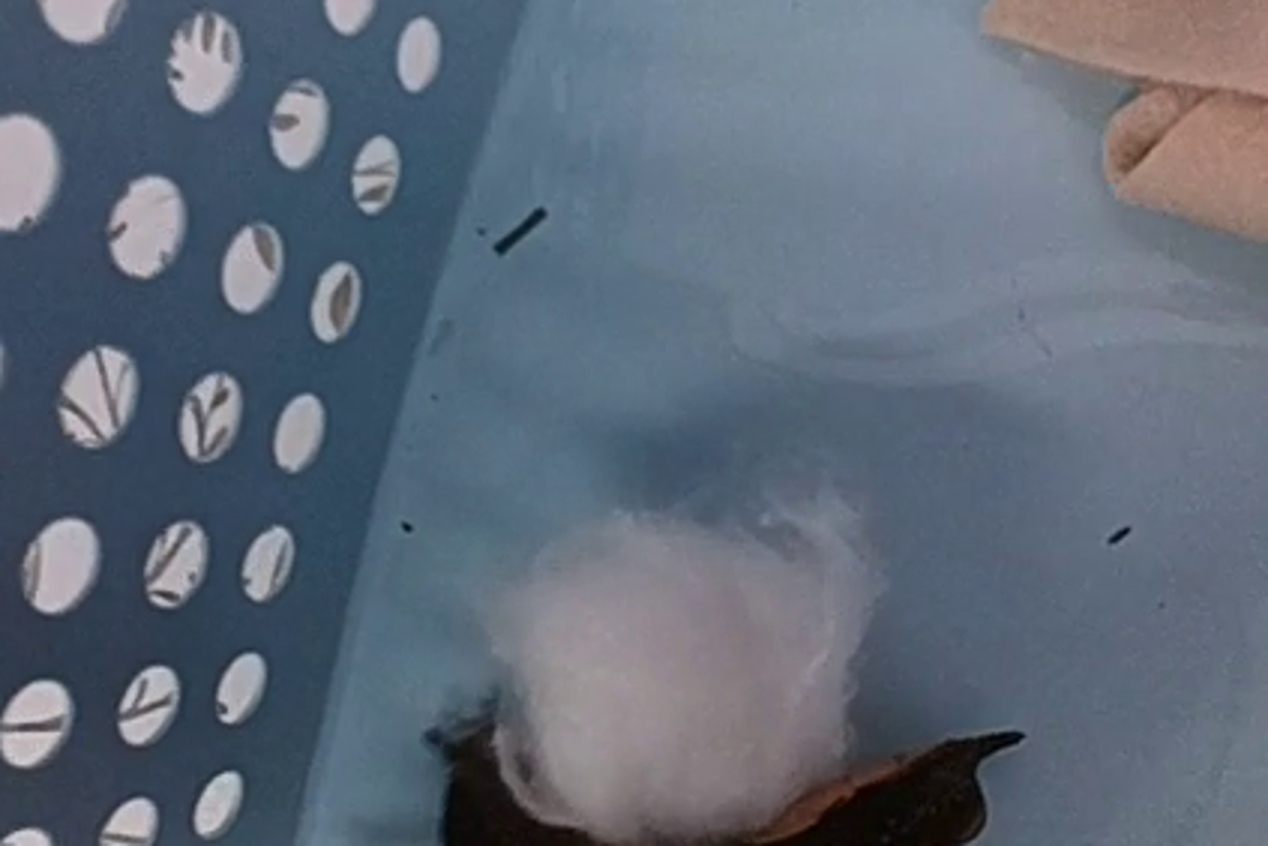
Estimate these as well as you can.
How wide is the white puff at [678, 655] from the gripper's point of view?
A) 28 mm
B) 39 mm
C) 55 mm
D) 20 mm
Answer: B
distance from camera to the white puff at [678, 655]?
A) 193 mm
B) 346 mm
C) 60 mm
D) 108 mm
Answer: D
